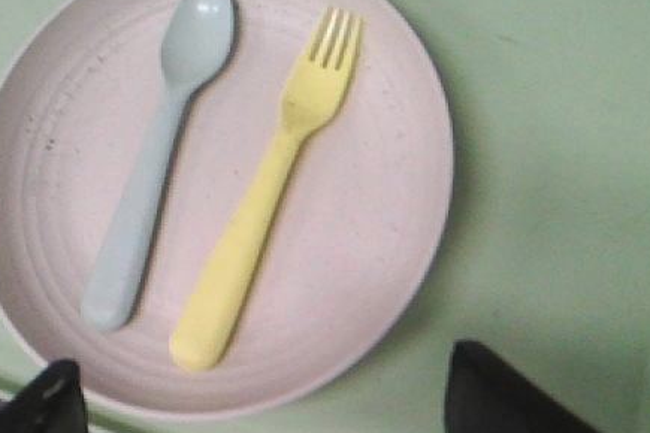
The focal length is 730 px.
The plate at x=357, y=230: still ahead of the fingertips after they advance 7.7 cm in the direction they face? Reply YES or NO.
YES
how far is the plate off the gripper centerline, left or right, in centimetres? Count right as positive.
+3.6
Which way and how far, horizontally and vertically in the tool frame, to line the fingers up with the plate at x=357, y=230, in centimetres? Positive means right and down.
(+3.6, +4.4)
